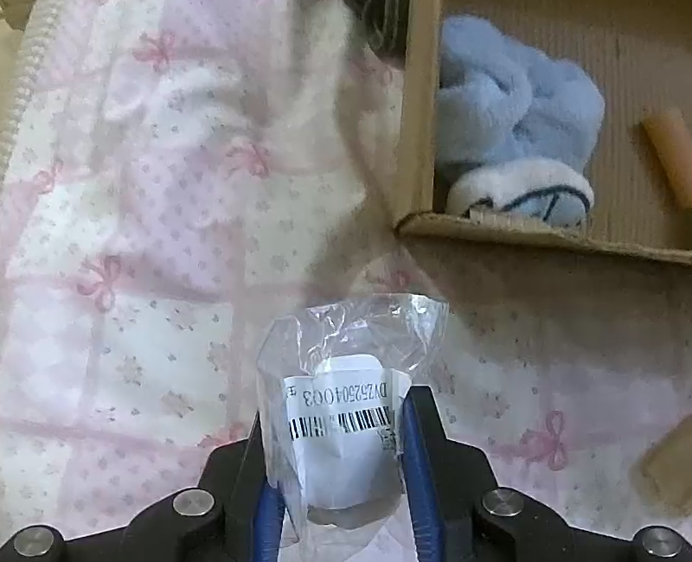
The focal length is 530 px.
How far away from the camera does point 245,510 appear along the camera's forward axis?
80mm

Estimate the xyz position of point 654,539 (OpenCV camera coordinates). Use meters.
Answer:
(0.047, 0.040, 0.065)

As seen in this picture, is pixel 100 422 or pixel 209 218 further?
pixel 209 218

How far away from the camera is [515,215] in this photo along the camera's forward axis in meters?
0.201

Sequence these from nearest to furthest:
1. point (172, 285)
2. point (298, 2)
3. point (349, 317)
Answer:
point (349, 317) → point (172, 285) → point (298, 2)

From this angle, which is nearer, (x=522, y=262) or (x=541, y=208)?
(x=541, y=208)

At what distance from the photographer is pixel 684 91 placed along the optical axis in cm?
23.4

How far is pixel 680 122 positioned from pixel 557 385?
0.149 meters

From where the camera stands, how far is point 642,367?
0.206 metres

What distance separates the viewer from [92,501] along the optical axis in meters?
0.175

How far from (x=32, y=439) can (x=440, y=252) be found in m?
0.191

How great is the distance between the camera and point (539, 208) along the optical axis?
20.1cm

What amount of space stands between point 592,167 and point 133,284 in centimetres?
21.8

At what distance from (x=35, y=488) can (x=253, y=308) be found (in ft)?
0.387

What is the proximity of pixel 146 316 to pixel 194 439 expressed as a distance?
55mm

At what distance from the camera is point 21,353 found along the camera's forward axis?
201 mm

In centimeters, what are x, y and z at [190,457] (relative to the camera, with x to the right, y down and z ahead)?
(-6.0, 6.9, 19.2)

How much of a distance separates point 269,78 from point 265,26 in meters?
0.037

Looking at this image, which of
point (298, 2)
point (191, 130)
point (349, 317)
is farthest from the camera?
point (298, 2)

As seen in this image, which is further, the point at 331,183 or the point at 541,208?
the point at 331,183

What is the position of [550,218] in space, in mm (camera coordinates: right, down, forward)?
(83, -25, 204)

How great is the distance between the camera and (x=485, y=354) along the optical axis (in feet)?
0.684

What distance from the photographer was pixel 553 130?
20.6 cm
